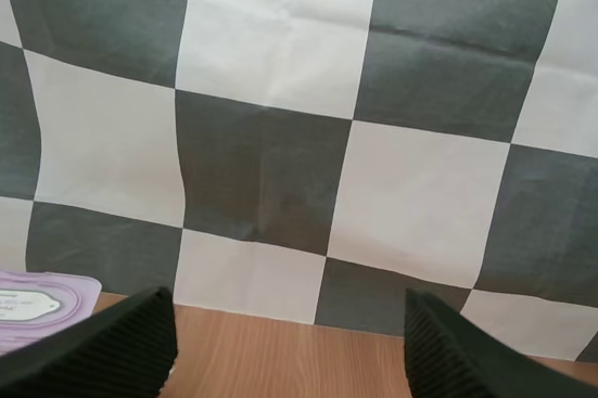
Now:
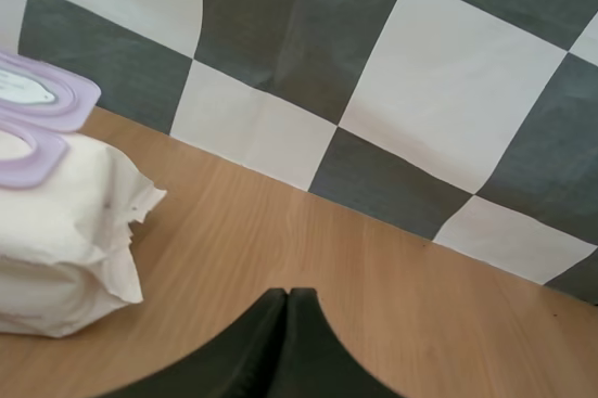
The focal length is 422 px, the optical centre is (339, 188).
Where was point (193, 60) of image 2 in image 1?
[183, 229]
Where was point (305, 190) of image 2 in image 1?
[311, 323]
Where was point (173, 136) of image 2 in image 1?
[175, 302]
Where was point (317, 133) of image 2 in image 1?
[309, 267]
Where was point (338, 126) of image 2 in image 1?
[326, 256]
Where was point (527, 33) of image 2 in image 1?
[469, 137]
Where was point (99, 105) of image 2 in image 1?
[103, 292]
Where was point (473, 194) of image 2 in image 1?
[471, 289]
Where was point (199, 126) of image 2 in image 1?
[198, 287]
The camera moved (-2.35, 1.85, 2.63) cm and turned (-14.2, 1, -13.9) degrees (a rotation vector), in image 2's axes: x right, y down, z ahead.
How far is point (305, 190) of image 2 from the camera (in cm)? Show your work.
Same point in image 1: (311, 323)
Lens distortion: small
With the camera's turn undone = (311, 323) rotated by (14.2, -1, 13.9) degrees = (287, 204)
Disparity in x = 287 - 305 = -18 px
Pixels from centre = 287 - 339 = -52 px
Depth = (focal length * move right - pixels from centre * move ahead) / disparity = (422 * (-2.35) - (-52) * 2.63) / (-18) = (-991.7 - (-136.76)) / (-18) = -854.94 / (-18) = 47.5 cm
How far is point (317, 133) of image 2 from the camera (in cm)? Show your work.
Same point in image 1: (309, 267)
Lens distortion: small
With the camera's turn undone = (309, 267) rotated by (14.2, -1, 13.9) degrees = (297, 152)
Disparity in x = 297 - 317 = -20 px
Pixels from centre = 297 - 339 = -42 px
Depth = (focal length * move right - pixels from centre * move ahead) / disparity = (422 * (-2.35) - (-42) * 2.63) / (-20) = (-991.7 - (-110.46)) / (-20) = -881.24 / (-20) = 44.1 cm
